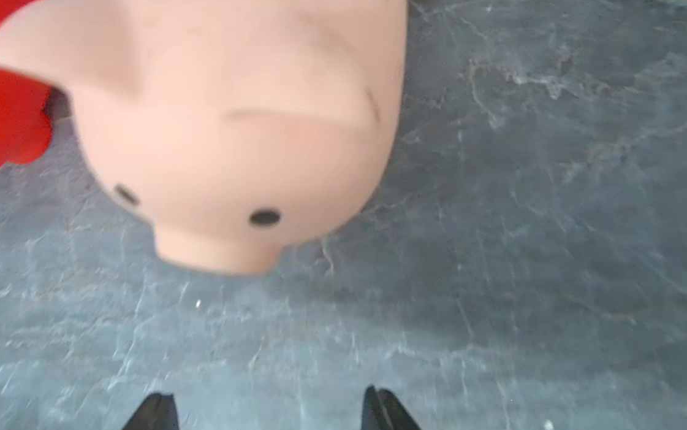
Say the depth of the spot at pixel <214, 96>. Measure in m. Use a full sentence.
=> In camera coordinates, the spot at pixel <214, 96> has a depth of 0.078 m.
Does the camera see the spot at pixel <4, 296> at a greater distance than the spot at pixel <212, 234>?
=> Yes.
Work out how far the spot at pixel <10, 405> is from the camera's viewpoint. Measure in m. Use a full sentence.
=> The spot at pixel <10, 405> lies at roughly 0.168 m from the camera.
At what distance from the camera does the spot at pixel <170, 105> appear, in m? Use a full sentence.
=> The range from the camera to the spot at pixel <170, 105> is 0.079 m.
camera to the spot at pixel <144, 16> distance pls
Measure in m. Use a full sentence.
=> Judging by eye, the spot at pixel <144, 16> is 0.078 m from the camera.
